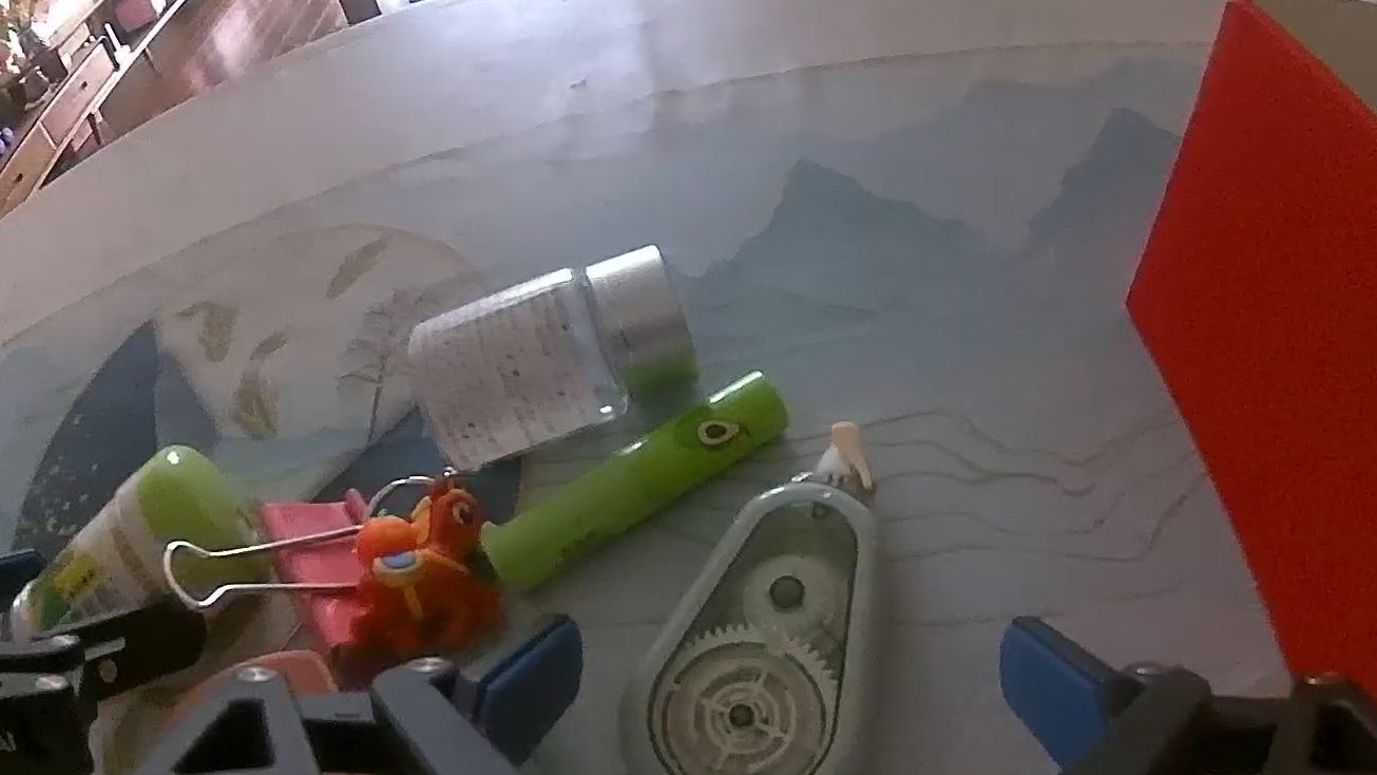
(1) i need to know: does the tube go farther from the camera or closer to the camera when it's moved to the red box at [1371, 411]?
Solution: Closer
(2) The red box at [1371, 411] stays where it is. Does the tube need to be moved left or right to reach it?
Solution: Right
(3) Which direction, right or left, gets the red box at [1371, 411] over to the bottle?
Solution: Left
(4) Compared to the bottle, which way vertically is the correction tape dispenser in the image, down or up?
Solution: Down
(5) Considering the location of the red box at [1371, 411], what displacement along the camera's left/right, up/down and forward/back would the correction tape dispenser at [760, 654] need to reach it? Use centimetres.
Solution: 11.9cm right, 5.0cm up, 3.4cm back
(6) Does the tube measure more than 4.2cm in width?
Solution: No
